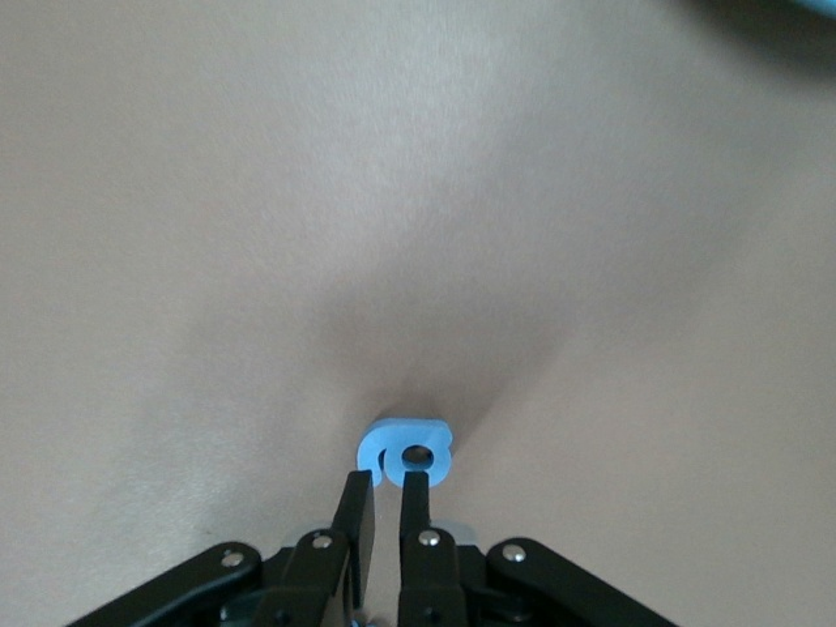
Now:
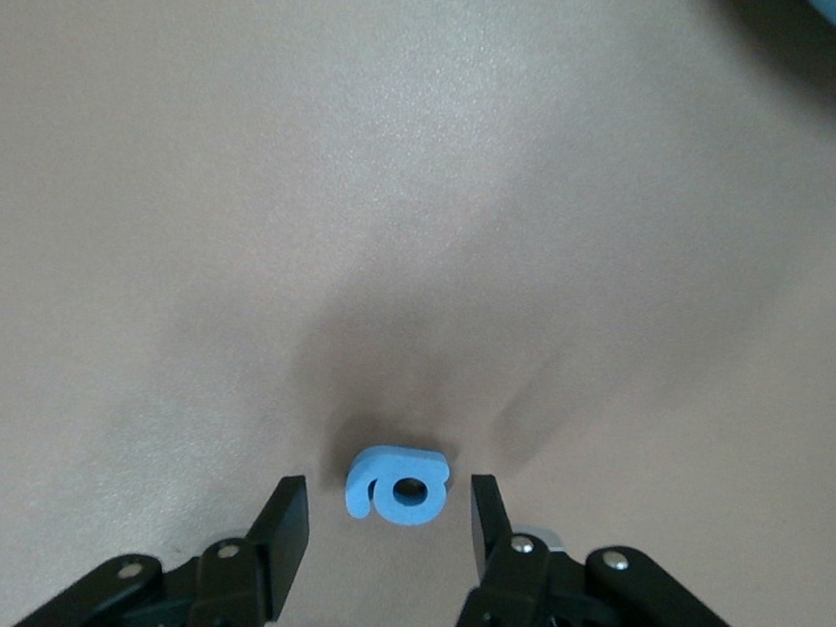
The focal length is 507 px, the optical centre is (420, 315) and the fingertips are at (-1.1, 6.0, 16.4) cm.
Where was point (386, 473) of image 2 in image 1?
[394, 443]
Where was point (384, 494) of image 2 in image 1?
[394, 462]
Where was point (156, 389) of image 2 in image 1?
[173, 385]
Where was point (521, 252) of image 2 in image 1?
[500, 226]
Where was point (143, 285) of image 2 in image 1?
[152, 289]
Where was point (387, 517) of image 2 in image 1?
[398, 484]
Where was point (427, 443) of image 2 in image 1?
[430, 412]
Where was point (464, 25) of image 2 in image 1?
[427, 17]
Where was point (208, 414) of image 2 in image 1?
[224, 404]
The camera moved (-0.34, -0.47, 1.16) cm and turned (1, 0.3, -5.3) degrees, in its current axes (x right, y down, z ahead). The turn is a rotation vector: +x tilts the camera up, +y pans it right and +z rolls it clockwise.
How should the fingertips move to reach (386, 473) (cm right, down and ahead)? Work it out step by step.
In image 1: (394, 443)
Lens distortion: small
With the camera's turn undone = (394, 443) rotated by (-1, -0.3, 5.3) degrees = (379, 449)
Disparity in y = 449 − 473 = -24 px
Pixels from centre = 449 − 315 = 134 px
Depth = (focal length × move down − pixels from centre × move ahead) ÷ disparity = (507 × (-0.47) − 134 × 1.16) ÷ (-24) = (-238.29 − 155.44) ÷ (-24) = -393.73 ÷ (-24) = 16.4 cm
Right of the camera = (x − centre x) × depth ÷ focal length = (386 − 420) × 16.4 ÷ 507 = -1.1 cm
Down from the camera = (y − centre y) × depth ÷ focal length = (473 − 315) × 16.4 ÷ 507 = 5.1 cm
Offset = (right, down, depth) − fingertips = (-1.1, 5.1, 16.4) − (-1.1, 6.0, 16.4) = (0.0, -0.9, 0.0) cm
Is that point where the fingertips would close? yes
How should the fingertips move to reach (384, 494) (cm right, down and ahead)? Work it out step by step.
In image 1: (394, 462)
Lens distortion: small
With the camera's turn undone = (394, 462) rotated by (-1, -0.3, 5.3) degrees = (377, 469)
Disparity in y = 469 − 494 = -25 px
Pixels from centre = 469 − 315 = 154 px
Depth = (focal length × move down − pixels from centre × move ahead) ÷ disparity = (507 × (-0.47) − 154 × 1.16) ÷ (-25) = (-238.29 − 178.64) ÷ (-25) = -416.93 ÷ (-25) = 16.7 cm
Right of the camera = (x − centre x) × depth ÷ focal length = (384 − 420) × 16.7 ÷ 507 = -1.2 cm
Down from the camera = (y − centre y) × depth ÷ focal length = (494 − 315) × 16.7 ÷ 507 = 5.9 cm
Offset = (right, down, depth) − fingertips = (-1.2, 5.9, 16.7) − (-1.1, 6.0, 16.4) = (-0.1, -0.1, 0.3) cm
Is that point where the fingertips would close? yes
